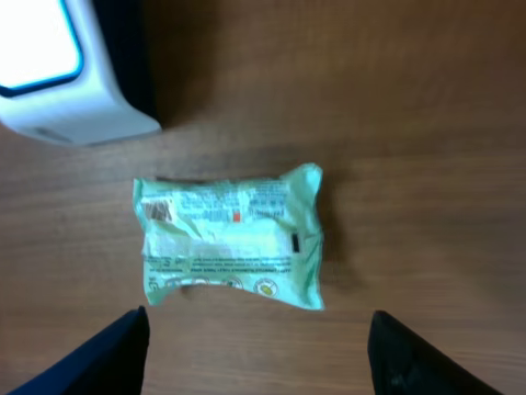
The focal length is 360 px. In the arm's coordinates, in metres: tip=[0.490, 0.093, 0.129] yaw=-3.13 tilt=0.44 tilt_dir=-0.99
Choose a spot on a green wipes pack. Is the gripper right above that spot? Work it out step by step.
Green wipes pack: pixel (233, 234)
Where the gripper would land: (305, 251)
Gap right in the picture ≈ -0.041 m
Gap up in the picture ≈ 0.007 m
Picture right, in the arm's axes = (cos(yaw), sin(yaw)) = (cos(-3.13), sin(-3.13)) = (-1.000, -0.012)
Picture up, in the arm's axes = (-sin(yaw), cos(yaw)) = (0.012, -1.000)
Move = gap right × picture right + gap up × picture up = -0.041 × (-1.000, -0.012) + 0.007 × (0.012, -1.000) = (0.041, -0.007) m
New position = tip + move = (0.490, 0.093) + (0.041, -0.007) = (0.531, 0.086) m
Length of the move = √(0.041² + (-0.007)²) = 0.042 m
Lined up (within 0.02 m)? 0.042 ≥ 0.02, so no
